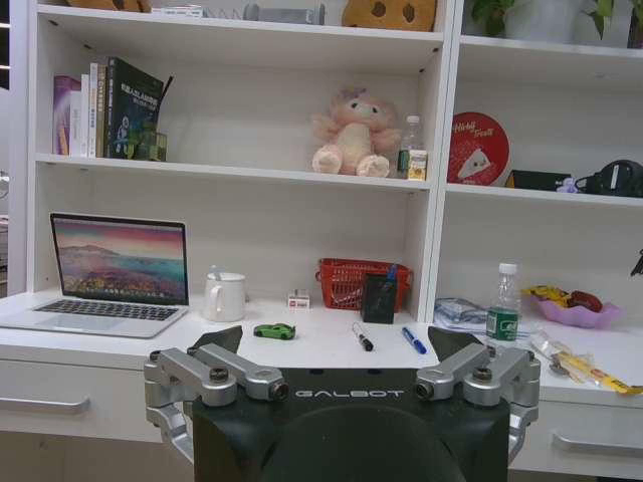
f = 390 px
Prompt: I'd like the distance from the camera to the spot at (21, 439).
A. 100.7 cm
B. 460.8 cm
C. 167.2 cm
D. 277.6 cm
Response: A. 100.7 cm

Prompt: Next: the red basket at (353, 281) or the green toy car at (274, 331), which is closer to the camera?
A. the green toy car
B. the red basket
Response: A. the green toy car

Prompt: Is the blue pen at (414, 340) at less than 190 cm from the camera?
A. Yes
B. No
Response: A. Yes

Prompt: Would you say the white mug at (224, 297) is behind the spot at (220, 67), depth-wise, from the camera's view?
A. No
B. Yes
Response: A. No

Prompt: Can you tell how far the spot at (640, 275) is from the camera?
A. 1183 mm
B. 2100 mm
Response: A. 1183 mm

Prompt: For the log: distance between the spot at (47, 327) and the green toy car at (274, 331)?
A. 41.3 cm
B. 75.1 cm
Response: A. 41.3 cm

